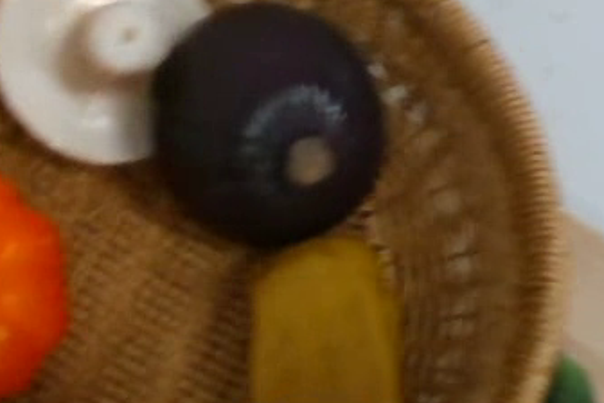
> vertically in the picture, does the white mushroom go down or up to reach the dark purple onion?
Down.
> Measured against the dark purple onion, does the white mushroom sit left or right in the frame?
Left.
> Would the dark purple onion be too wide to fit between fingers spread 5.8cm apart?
Yes.
